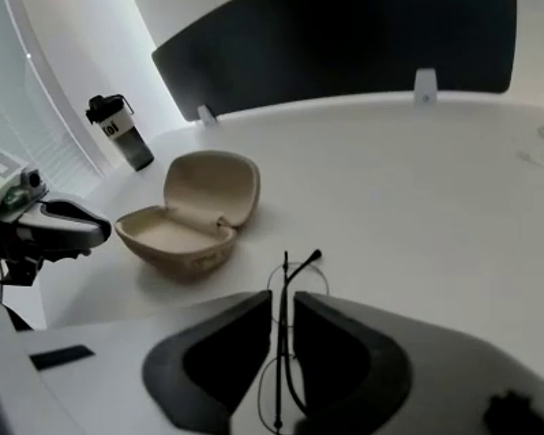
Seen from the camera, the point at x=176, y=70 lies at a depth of 453 mm.
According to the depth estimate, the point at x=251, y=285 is 189 mm from the camera.
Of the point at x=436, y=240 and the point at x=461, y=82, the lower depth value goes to the point at x=436, y=240.
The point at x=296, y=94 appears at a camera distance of 390 mm.
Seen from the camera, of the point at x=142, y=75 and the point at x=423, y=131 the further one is the point at x=142, y=75.
